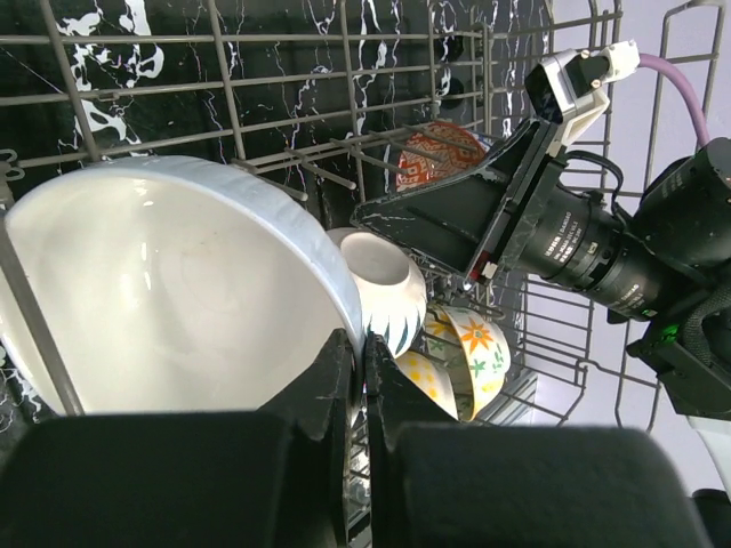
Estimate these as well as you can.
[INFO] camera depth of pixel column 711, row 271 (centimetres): 25.1
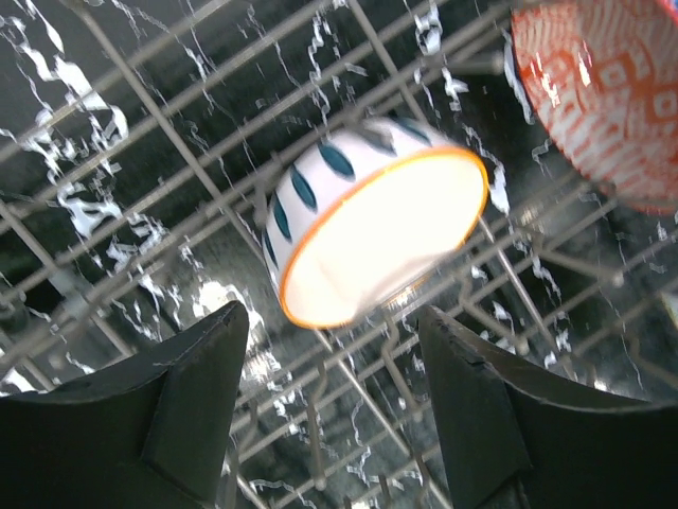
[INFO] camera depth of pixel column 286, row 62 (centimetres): 23.1
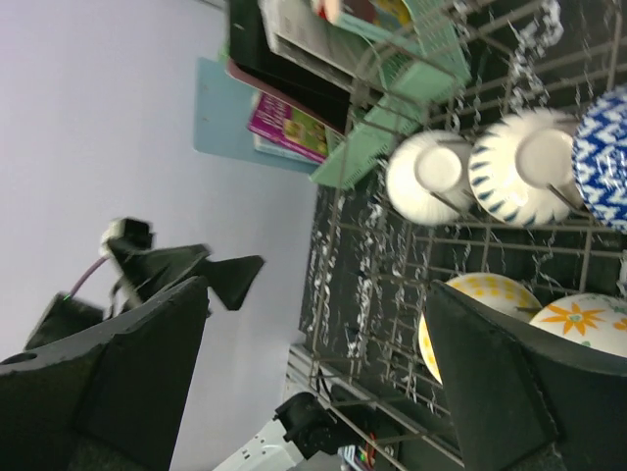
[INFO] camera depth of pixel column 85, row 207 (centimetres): 70.8
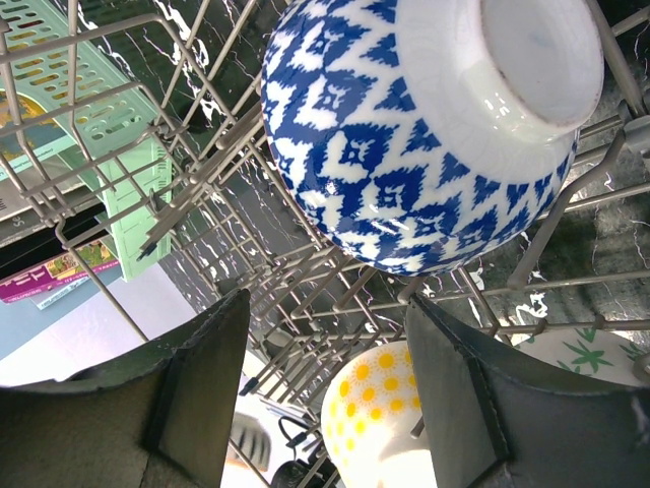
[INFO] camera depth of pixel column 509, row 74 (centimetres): 9.4
